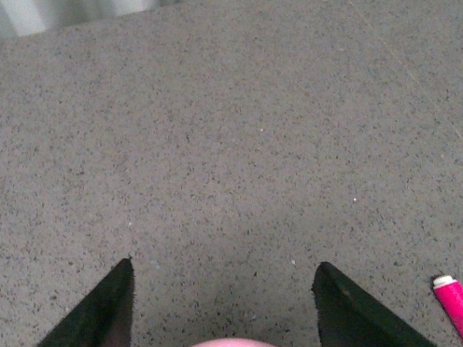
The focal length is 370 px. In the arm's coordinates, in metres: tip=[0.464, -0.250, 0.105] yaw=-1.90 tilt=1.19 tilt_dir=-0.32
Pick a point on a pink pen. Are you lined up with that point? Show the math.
Pink pen: at (452, 296)
Spot straight below the gripper: (209, 345)
Gap right in the image ≈ 0.158 m
Gap up in the image ≈ 0.045 m
Image right, in the arm's axes = (cos(yaw), sin(yaw)) = (cos(-1.90), sin(-1.90)) = (-0.323, -0.946)
Image up, in the arm's axes = (-sin(yaw), cos(yaw)) = (0.946, -0.323)
Move = gap right × image right + gap up × image up = 0.158 × (-0.323, -0.946) + 0.045 × (0.946, -0.323) = (-0.008, -0.164) m
New position = tip + move = (0.464, -0.250) + (-0.008, -0.164) = (0.456, -0.414) m
Length of the move = √((-0.008)² + (-0.164)²) = 0.164 m
Lined up (within 0.02 m)? 0.164 ≥ 0.02, so no
